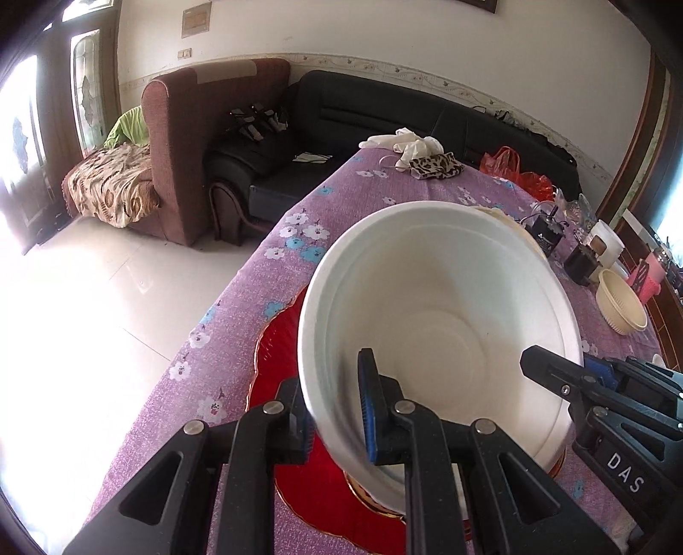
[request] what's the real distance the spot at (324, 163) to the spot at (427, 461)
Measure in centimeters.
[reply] It comes to 134.7 cm.
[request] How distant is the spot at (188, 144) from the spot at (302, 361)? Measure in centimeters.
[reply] My estimate is 118.5 cm.
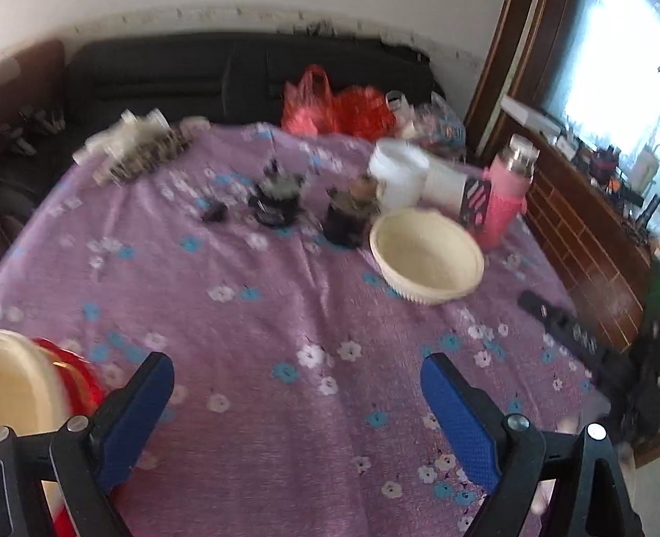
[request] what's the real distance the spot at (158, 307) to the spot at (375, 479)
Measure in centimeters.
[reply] It comes to 27.0 cm.
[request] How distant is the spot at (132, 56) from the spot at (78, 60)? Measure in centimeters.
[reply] My estimate is 29.7 cm.
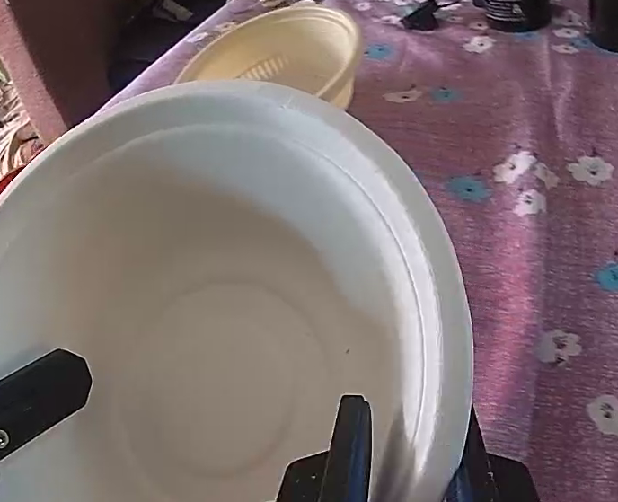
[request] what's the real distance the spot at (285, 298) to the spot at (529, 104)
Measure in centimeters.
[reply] It comes to 24.0 cm.
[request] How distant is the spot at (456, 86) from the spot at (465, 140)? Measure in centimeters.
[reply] My estimate is 6.6 cm.
